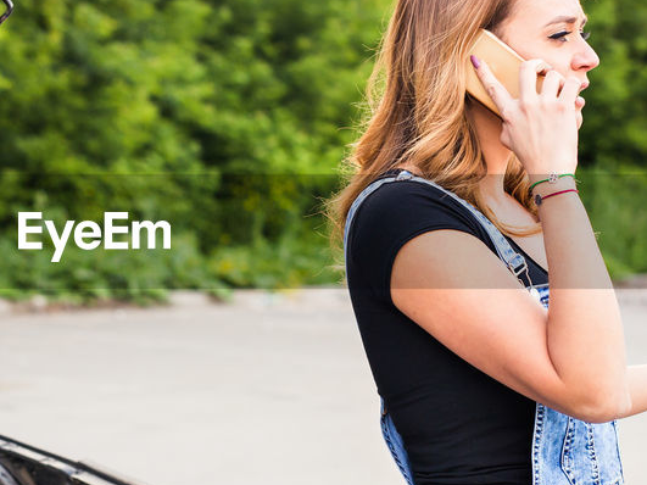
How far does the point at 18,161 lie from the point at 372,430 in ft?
28.6

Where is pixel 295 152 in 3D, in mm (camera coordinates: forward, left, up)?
(17970, 351, 1114)

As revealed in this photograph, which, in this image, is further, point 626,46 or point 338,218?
point 626,46

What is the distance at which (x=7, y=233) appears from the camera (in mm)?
16059

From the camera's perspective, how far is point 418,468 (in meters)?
1.96

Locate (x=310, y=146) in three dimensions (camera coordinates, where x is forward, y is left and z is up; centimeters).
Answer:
(1826, 17, 121)

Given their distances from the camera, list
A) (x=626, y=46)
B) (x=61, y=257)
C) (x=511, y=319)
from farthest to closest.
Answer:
(x=626, y=46) → (x=61, y=257) → (x=511, y=319)

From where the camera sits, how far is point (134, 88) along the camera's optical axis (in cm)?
1615

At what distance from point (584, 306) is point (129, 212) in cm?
1498

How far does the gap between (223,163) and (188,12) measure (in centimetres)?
199

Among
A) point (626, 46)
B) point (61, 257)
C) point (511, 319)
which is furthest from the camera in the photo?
point (626, 46)

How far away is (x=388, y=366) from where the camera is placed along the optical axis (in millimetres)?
1980

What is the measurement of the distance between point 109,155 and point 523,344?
49.1 feet

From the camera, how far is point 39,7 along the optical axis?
14.6m

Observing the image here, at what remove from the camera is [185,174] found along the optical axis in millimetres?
16967

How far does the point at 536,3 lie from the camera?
2.03 m

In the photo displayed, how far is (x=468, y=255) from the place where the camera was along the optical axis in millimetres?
1891

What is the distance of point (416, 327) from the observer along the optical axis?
1.94 metres

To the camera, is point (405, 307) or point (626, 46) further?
point (626, 46)

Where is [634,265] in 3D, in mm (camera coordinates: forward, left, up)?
(21436, -4506, -326)

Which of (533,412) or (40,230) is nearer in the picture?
(533,412)

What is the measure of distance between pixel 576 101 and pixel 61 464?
4.92 ft

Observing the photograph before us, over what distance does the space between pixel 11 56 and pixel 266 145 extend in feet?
13.0
